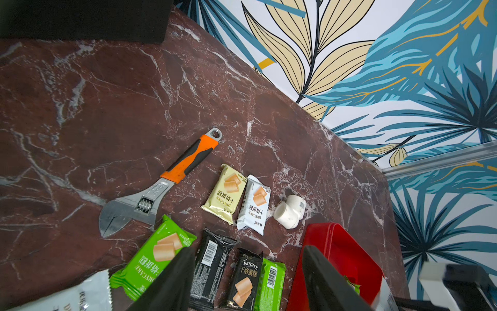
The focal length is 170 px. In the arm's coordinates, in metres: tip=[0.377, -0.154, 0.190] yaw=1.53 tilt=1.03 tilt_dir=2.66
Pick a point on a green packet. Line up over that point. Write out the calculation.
Green packet: at (169, 238)
Spot straight below the gripper: (171, 244)
Error right in the picture ~ -0.003 m
Error up in the picture ~ 0.008 m
Picture right, in the arm's axes = (cos(yaw), sin(yaw)) = (cos(1.53), sin(1.53)) = (0.041, 0.999)
Picture up, in the arm's axes = (-sin(yaw), cos(yaw)) = (-0.999, 0.041)
Move = error right * picture right + error up * picture up = -0.003 * (0.041, 0.999) + 0.008 * (-0.999, 0.041) = (-0.008, -0.003) m
New position = tip + move = (0.377, -0.154) + (-0.008, -0.003) = (0.369, -0.157) m
Distance to move = sqrt((-0.008)**2 + (-0.003)**2) = 0.009 m
Lined up before moving (within 0.02 m)? 0.009 < 0.02, so yes
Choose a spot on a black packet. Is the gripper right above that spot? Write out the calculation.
Black packet: at (249, 264)
Spot straight below the gripper: (171, 244)
Error right in the picture ~ 0.112 m
Error up in the picture ~ -0.026 m
Picture right, in the arm's axes = (cos(yaw), sin(yaw)) = (cos(1.53), sin(1.53)) = (0.041, 0.999)
Picture up, in the arm's axes = (-sin(yaw), cos(yaw)) = (-0.999, 0.041)
Move = error right * picture right + error up * picture up = 0.112 * (0.041, 0.999) + (-0.026) * (-0.999, 0.041) = (0.031, 0.111) m
New position = tip + move = (0.377, -0.154) + (0.031, 0.111) = (0.408, -0.043) m
Distance to move = sqrt(0.031**2 + 0.111**2) = 0.115 m
Lined up (within 0.02 m)? 0.115 >= 0.02, so no
